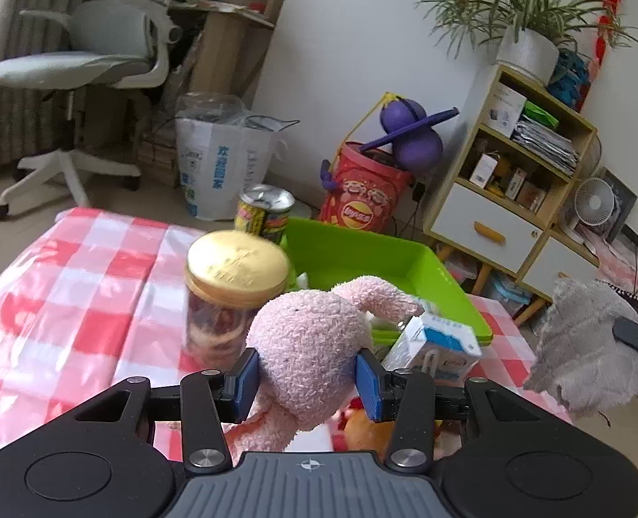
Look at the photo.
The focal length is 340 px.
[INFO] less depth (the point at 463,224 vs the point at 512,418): the point at 512,418
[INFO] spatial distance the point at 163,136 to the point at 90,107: 51.8 cm
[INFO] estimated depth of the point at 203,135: 96.5 cm
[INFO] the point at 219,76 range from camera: 115.4 cm
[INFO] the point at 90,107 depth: 118.0 cm
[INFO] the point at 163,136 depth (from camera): 111.5 cm
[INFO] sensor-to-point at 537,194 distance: 102.1 cm
